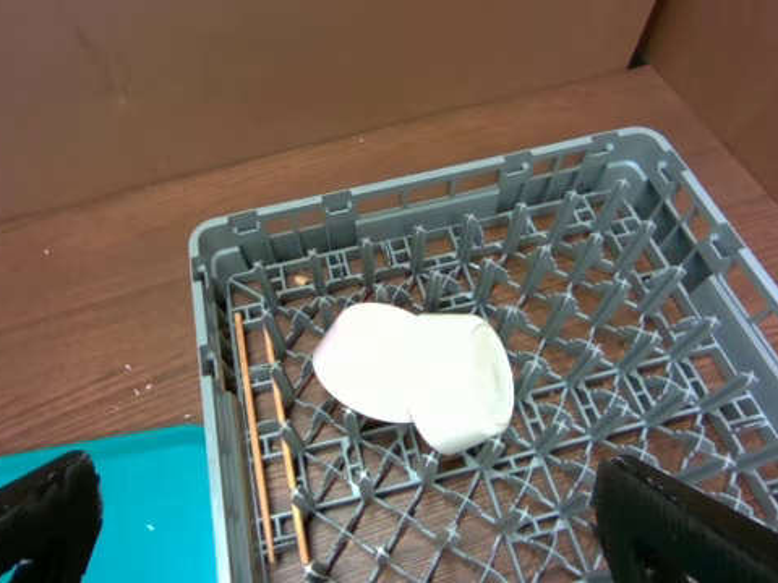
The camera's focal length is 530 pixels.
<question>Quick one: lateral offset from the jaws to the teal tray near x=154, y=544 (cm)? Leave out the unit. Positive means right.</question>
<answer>-17.1</answer>
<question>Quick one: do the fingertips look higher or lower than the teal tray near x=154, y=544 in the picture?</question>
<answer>higher</answer>
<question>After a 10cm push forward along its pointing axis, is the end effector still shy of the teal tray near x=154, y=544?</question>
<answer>yes</answer>
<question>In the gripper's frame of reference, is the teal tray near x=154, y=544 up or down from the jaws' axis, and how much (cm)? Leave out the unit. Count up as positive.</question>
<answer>-32.6</answer>
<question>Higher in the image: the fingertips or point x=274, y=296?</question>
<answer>point x=274, y=296</answer>
